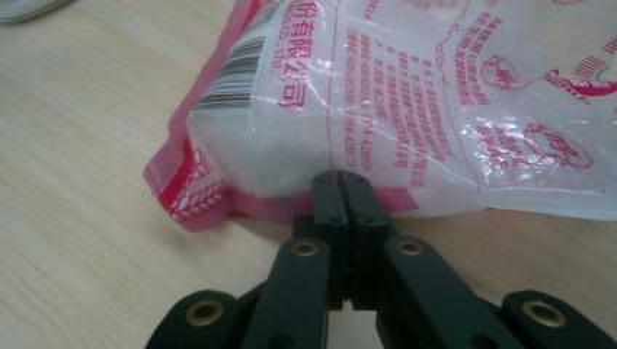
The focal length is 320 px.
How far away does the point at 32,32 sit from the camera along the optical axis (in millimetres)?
167

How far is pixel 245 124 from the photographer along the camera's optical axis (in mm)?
90

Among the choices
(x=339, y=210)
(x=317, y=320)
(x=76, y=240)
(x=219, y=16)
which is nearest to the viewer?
(x=317, y=320)

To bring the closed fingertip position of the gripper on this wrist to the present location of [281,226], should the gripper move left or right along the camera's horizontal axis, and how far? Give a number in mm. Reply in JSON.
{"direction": "left", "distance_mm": 20}

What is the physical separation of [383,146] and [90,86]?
0.484ft

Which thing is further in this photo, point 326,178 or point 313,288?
point 326,178

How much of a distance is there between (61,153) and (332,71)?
120mm

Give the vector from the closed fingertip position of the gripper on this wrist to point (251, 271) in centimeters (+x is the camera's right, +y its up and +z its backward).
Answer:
(-3.1, -3.1, -0.9)

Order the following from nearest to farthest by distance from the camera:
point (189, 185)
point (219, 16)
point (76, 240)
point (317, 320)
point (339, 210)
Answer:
point (317, 320) < point (339, 210) < point (189, 185) < point (76, 240) < point (219, 16)

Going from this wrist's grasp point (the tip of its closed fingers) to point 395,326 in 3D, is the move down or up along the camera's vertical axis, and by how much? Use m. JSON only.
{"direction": "down", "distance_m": 0.025}

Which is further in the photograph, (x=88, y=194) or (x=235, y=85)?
(x=88, y=194)

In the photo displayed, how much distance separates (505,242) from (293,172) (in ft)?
0.366

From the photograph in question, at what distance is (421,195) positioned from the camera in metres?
0.095

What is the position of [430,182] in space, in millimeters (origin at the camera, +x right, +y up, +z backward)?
(36, -2, -92)

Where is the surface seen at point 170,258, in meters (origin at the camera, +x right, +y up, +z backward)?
(-0.052, -0.032, -0.120)

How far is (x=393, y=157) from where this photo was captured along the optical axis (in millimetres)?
91

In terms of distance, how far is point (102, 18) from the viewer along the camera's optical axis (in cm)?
18.0

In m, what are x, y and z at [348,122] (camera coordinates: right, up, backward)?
(0.011, 0.015, -0.090)

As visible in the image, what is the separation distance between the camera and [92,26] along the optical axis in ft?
0.574

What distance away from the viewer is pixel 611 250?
151 millimetres

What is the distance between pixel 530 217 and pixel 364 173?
107 millimetres

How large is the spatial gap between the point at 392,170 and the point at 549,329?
5.2 cm

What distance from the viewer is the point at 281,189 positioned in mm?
96

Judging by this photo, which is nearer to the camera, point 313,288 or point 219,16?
point 313,288

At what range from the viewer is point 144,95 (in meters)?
0.156

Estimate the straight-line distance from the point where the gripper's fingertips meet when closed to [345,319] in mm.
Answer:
47

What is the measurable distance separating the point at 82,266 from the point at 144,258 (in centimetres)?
2.1
